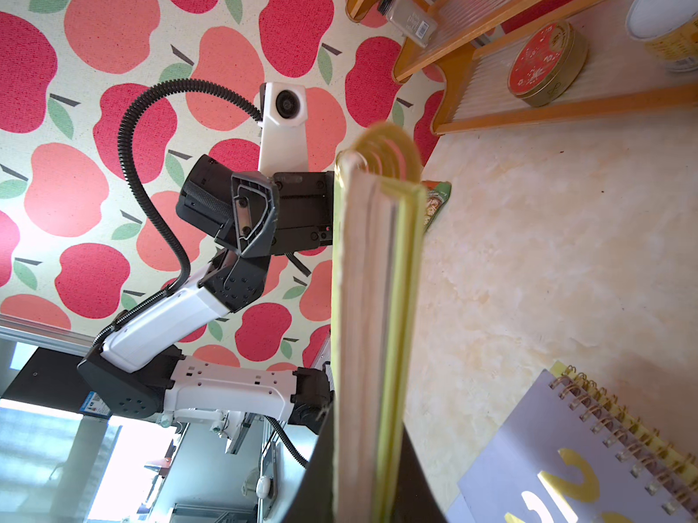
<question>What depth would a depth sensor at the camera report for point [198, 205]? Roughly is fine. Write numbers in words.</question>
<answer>Thirty centimetres.</answer>
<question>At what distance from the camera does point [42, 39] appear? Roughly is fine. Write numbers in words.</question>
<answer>Fifty-four centimetres.</answer>
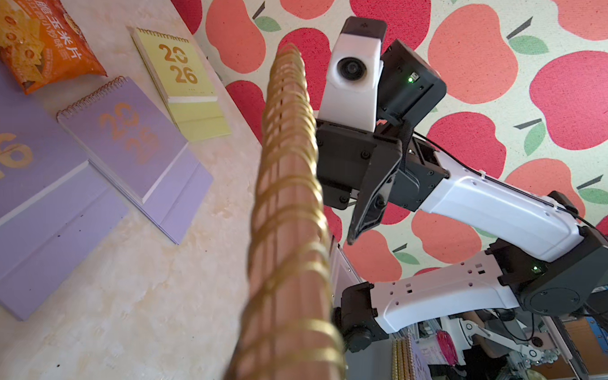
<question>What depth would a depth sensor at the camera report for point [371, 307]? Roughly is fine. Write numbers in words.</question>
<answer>Fifty-five centimetres.</answer>
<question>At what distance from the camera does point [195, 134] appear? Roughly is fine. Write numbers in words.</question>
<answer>Fifty-four centimetres.</answer>
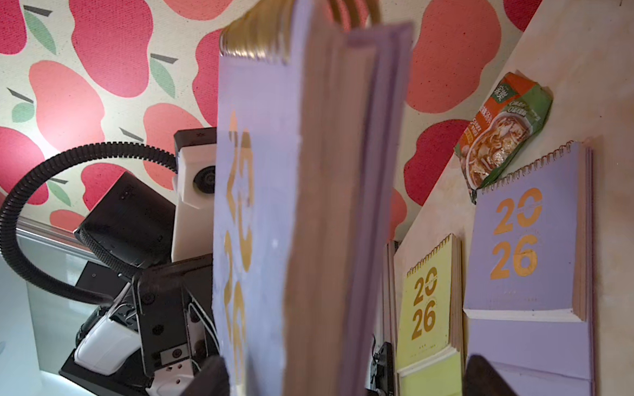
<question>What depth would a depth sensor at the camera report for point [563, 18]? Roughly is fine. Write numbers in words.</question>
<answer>Thirty-eight centimetres.</answer>
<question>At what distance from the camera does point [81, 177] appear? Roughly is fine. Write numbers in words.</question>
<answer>Eighty centimetres.</answer>
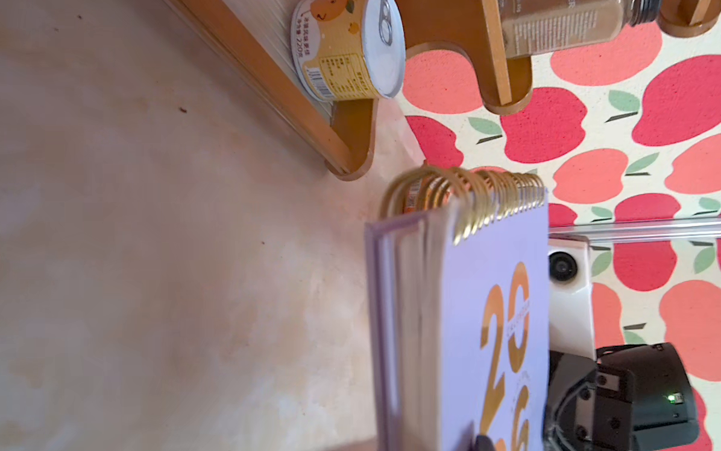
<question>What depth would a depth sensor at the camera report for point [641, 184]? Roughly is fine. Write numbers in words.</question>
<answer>Seventy centimetres.</answer>
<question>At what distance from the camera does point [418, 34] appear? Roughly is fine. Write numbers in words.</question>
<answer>Thirty-six centimetres.</answer>
